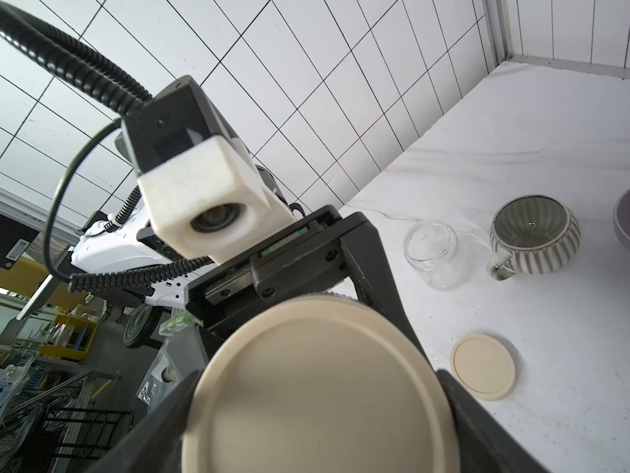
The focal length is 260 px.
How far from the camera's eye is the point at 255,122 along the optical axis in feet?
2.00

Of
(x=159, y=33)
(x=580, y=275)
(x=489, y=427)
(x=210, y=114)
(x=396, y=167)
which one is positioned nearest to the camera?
(x=489, y=427)

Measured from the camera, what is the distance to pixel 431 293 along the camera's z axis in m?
0.48

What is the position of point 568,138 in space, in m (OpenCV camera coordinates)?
(0.454, -0.163, 0.471)

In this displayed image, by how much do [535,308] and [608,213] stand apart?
168mm

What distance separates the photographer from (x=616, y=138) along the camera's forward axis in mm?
425

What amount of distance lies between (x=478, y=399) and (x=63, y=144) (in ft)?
2.74

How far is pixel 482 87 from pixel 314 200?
0.50 meters

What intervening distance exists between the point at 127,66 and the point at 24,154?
10.38 inches

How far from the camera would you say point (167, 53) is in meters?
0.49

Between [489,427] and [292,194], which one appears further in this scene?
[292,194]

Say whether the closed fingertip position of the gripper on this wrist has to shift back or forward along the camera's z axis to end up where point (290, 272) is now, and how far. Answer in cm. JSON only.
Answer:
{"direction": "forward", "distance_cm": 5.1}

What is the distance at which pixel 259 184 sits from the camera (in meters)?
0.10

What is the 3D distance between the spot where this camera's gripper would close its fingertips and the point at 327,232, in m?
0.08

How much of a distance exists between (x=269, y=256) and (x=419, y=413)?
0.10 meters

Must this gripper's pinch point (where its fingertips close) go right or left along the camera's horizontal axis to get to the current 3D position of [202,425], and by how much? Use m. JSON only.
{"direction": "left", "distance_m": 0.034}

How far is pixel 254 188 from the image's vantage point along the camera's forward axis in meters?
0.10

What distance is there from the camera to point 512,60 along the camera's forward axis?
64.5 centimetres

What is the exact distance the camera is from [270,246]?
154 millimetres

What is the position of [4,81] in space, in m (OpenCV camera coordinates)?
(-0.527, -0.246, 0.452)

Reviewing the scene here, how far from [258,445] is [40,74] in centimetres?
67.6

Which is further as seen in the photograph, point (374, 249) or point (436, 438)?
point (374, 249)

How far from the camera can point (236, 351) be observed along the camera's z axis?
0.253 ft

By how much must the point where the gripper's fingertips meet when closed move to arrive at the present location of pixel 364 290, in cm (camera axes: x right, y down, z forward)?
(2.5, -2.4, 4.4)

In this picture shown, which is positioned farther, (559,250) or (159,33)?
(159,33)

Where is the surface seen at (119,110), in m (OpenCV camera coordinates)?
(-0.077, -0.047, 0.105)

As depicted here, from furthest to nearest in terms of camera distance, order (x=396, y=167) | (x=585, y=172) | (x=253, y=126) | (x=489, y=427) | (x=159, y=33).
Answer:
(x=396, y=167) > (x=253, y=126) > (x=159, y=33) > (x=585, y=172) > (x=489, y=427)
